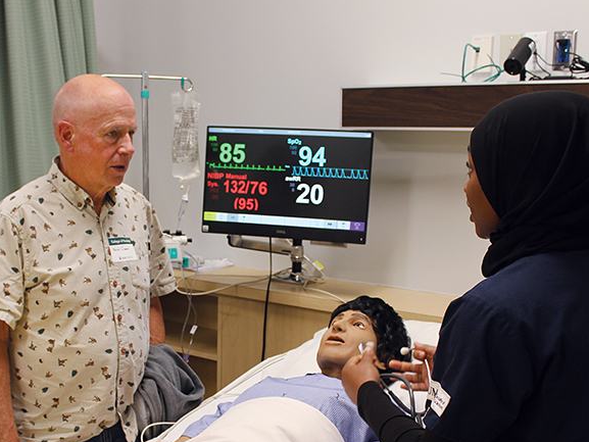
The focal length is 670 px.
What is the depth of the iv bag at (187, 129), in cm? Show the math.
Edges: (185, 91), (185, 179)
Real size ≈ 36.9 cm
Size in the image = 179 − 91 = 88 px
Distance = focal length × real size / size in the image = 670 × 36.9 / 88 = 280.9 cm
